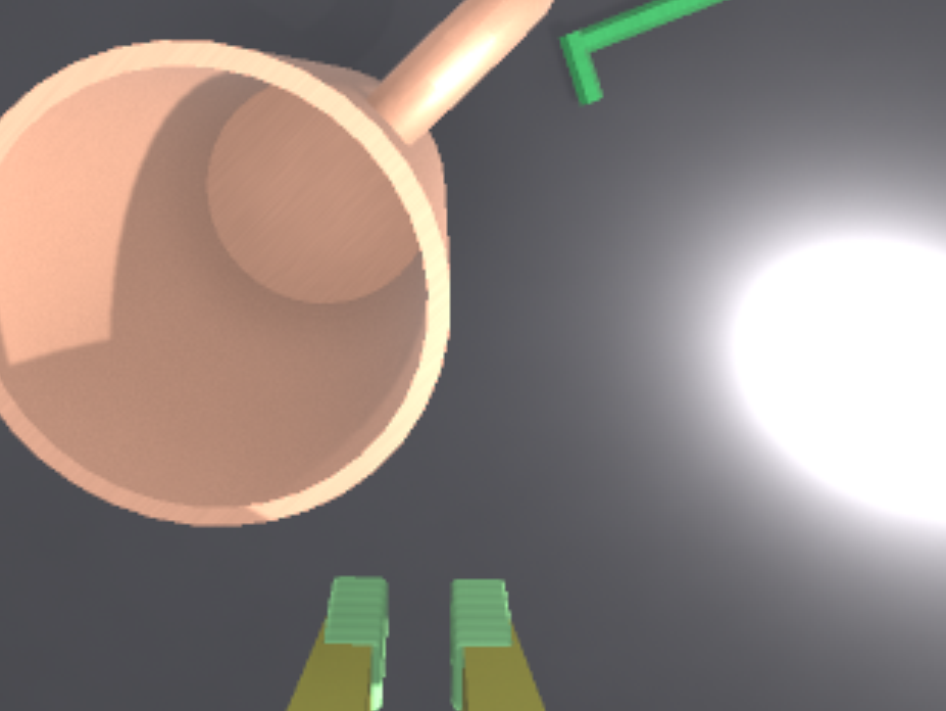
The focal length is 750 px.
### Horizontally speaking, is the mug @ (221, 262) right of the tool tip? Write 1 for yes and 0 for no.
0

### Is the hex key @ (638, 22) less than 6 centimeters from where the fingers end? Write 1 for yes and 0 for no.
0

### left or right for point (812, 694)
right

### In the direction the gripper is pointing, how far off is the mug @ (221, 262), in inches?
3.1 inches

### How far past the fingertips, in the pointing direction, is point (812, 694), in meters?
0.087 meters

